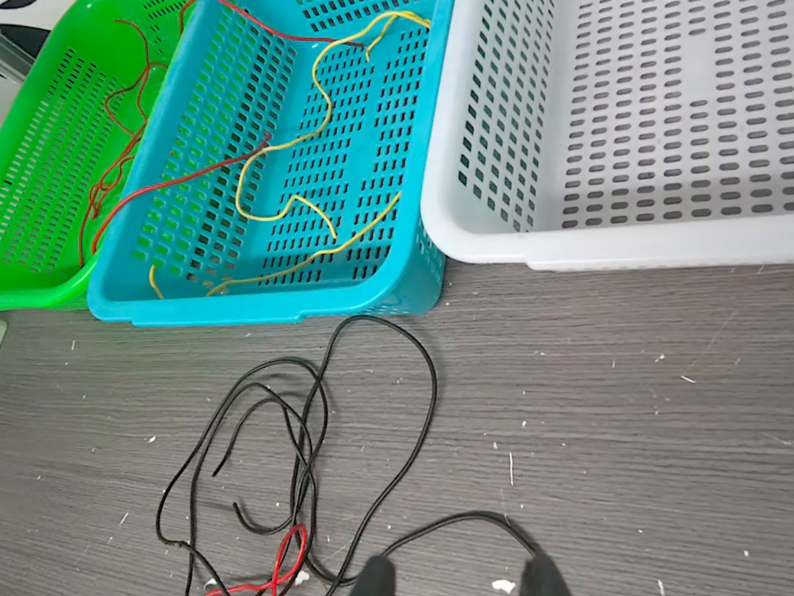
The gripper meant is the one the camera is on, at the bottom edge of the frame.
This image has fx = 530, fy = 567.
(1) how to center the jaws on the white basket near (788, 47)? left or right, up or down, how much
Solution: right 197mm, up 58mm
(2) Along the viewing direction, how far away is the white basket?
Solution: 330mm
